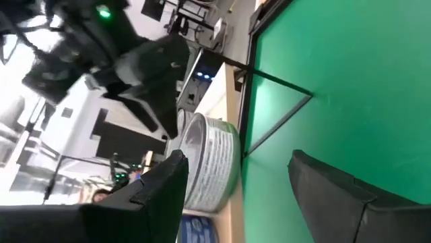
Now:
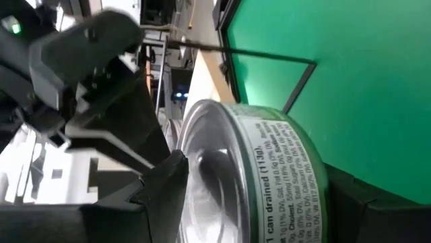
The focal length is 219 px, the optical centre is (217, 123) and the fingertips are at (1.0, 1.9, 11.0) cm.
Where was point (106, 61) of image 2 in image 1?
[165, 68]
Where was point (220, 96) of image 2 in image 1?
[227, 102]
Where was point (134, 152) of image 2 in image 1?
[155, 117]
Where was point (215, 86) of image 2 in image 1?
[226, 92]
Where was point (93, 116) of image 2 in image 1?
[142, 92]
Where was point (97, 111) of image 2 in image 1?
[144, 89]
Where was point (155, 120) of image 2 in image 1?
[174, 102]
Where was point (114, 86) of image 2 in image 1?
[160, 77]
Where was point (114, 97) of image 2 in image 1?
[157, 83]
